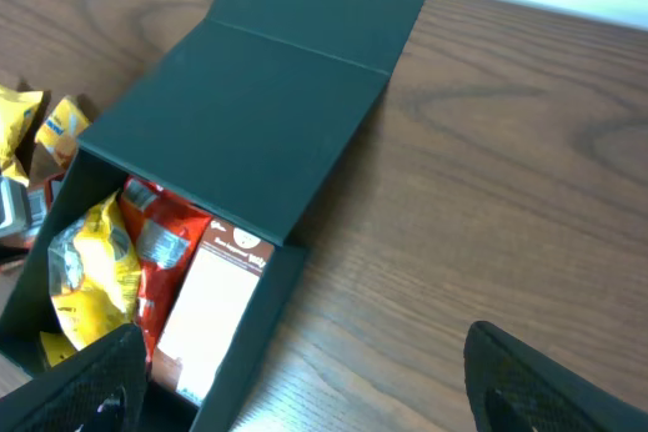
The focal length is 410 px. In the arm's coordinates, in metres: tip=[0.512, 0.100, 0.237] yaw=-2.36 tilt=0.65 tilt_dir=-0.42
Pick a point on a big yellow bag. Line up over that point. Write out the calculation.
Big yellow bag: pixel (94, 264)
Going straight down, the gripper lands at: (381, 300)
Offset right in the image ≈ -0.214 m
Offset up in the image ≈ 0.026 m
Image right, in the arm's axes = (cos(yaw), sin(yaw)) = (cos(-2.36), sin(-2.36)) = (-0.710, -0.704)
Image up, in the arm's axes = (-sin(yaw), cos(yaw)) = (0.704, -0.710)
Move = offset right · image right + offset up · image up = -0.214 · (-0.710, -0.704) + 0.026 · (0.704, -0.710) = (0.170, 0.132) m
New position = tip + move = (0.512, 0.100) + (0.170, 0.132) = (0.682, 0.232) m
Distance to move = √(0.170² + 0.132²) = 0.215 m
Lined up before the move (within 0.02 m)? 0.215 ≥ 0.02, so no
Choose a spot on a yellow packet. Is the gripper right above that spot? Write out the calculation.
Yellow packet: pixel (66, 124)
Going straight down, the gripper lands at: (381, 300)
Offset right in the image ≈ -0.309 m
Offset up in the image ≈ 0.170 m
Image right, in the arm's axes = (cos(yaw), sin(yaw)) = (cos(-2.36), sin(-2.36)) = (-0.710, -0.704)
Image up, in the arm's axes = (-sin(yaw), cos(yaw)) = (0.704, -0.710)
Move = offset right · image right + offset up · image up = -0.309 · (-0.710, -0.704) + 0.170 · (0.704, -0.710) = (0.339, 0.097) m
New position = tip + move = (0.512, 0.100) + (0.339, 0.097) = (0.851, 0.197) m
Distance to move = √(0.339² + 0.097²) = 0.353 m
Lined up (within 0.02 m)? 0.353 ≥ 0.02, so no
